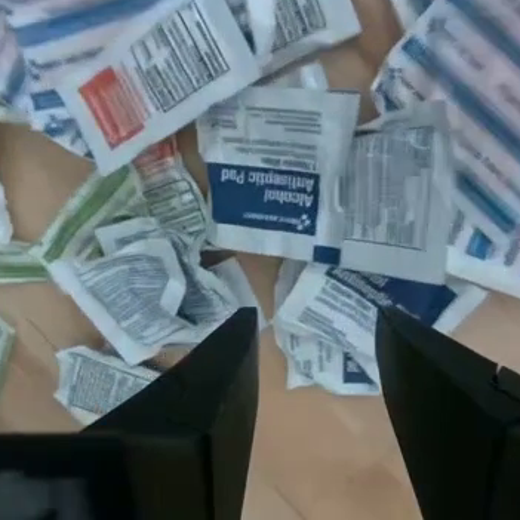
<question>As viewed from the wrist camera, by how much is the white packet near column 157, row 80 above or below the gripper's line? [cm] Round it.</question>
<answer>up by 5</answer>
<question>The white packet near column 157, row 80 is on the left or the right of the end effector?</question>
<answer>left</answer>
<question>How much further along its pointing direction must the tool tip go to reach the level of the white packet near column 157, row 80? [cm] Round it. Digits only.</question>
<answer>6</answer>
